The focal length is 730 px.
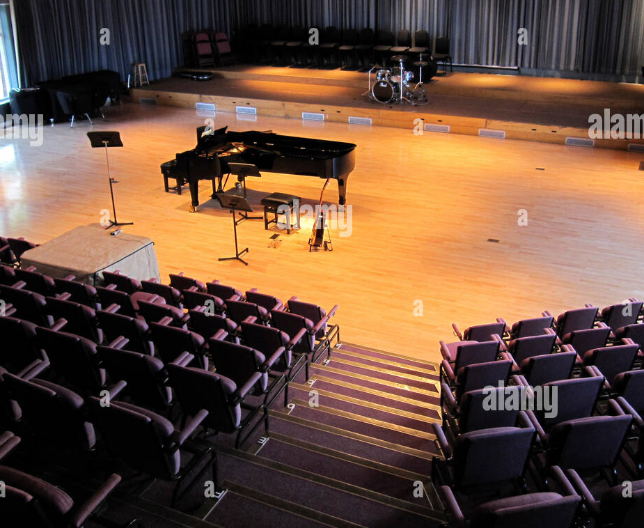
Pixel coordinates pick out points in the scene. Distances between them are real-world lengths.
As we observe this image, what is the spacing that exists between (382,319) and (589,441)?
3962 millimetres

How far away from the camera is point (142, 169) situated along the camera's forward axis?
12917mm

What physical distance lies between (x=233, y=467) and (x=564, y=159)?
10.6 meters

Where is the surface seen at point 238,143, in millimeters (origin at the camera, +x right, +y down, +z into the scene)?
(-1294, -1871, 11261)

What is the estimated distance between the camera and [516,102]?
1622 cm

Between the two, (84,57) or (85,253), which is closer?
(85,253)

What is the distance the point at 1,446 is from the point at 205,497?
3.84ft

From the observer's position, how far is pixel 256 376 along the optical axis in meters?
5.14

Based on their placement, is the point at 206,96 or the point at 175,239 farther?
the point at 206,96

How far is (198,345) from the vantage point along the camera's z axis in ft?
17.4

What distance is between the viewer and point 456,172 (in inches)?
501

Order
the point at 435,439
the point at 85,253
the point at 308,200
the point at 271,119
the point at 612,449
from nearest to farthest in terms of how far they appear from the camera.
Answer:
the point at 612,449
the point at 435,439
the point at 85,253
the point at 308,200
the point at 271,119

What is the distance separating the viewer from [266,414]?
5121mm

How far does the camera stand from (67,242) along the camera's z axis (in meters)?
7.91

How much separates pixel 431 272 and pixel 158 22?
44.1 feet

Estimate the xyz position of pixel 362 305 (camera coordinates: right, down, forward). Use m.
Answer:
(0.46, 0.47, 8.31)

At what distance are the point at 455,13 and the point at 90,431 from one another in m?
17.0

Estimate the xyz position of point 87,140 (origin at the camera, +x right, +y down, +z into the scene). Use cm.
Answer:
(-479, -252, 1481)

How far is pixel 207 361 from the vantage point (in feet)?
20.1

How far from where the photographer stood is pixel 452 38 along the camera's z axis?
19090 mm

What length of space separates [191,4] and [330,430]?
1738 cm

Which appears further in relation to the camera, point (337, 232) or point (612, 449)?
point (337, 232)

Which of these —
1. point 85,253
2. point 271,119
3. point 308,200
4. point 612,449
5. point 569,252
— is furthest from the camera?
point 271,119
